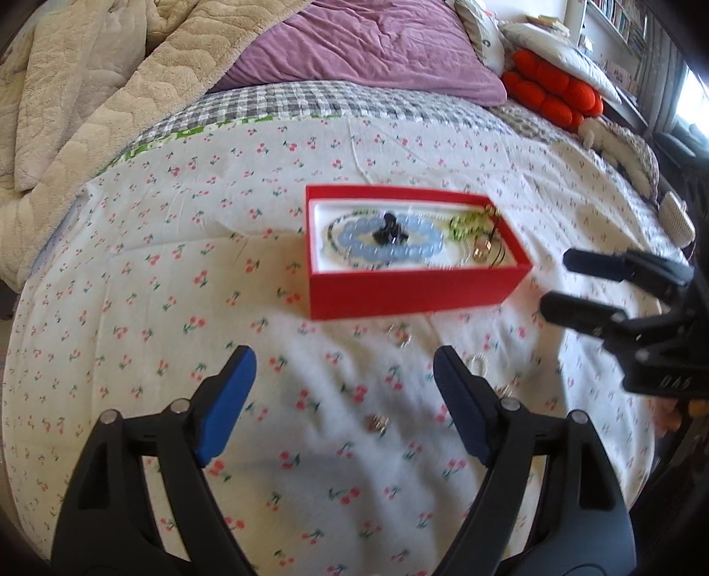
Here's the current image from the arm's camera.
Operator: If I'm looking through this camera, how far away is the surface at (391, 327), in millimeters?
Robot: 201 mm.
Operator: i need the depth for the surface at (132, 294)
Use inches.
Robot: 7.5 in.
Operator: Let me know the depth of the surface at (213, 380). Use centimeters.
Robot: 8.5 cm.
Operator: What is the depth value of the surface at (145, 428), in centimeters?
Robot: 5.8 cm.
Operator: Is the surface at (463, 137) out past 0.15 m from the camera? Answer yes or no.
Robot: Yes.
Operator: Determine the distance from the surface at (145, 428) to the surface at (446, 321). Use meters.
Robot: 0.208 m.
